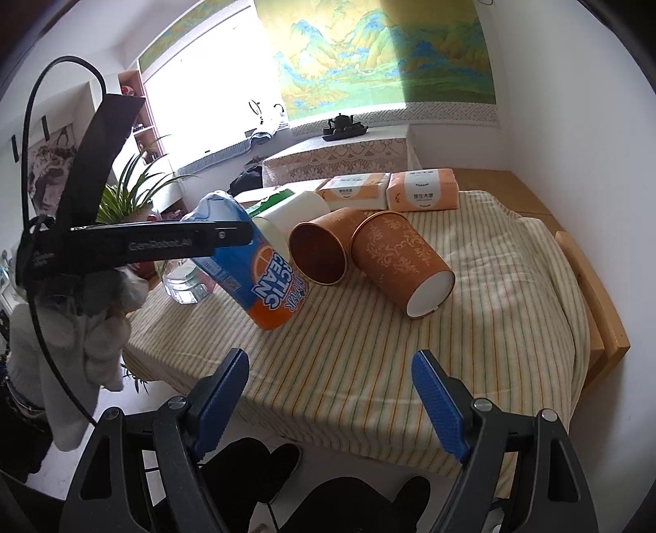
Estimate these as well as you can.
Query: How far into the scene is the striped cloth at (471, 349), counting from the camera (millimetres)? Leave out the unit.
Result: 173
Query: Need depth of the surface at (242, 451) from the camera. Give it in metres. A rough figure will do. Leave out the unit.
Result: 0.39
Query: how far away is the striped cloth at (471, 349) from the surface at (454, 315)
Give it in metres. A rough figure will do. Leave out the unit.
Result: 0.04
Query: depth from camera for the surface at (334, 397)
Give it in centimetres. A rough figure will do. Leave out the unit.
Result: 18
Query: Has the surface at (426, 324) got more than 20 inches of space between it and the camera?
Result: No.
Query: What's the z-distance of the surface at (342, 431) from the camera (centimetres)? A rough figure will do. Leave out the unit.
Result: 17
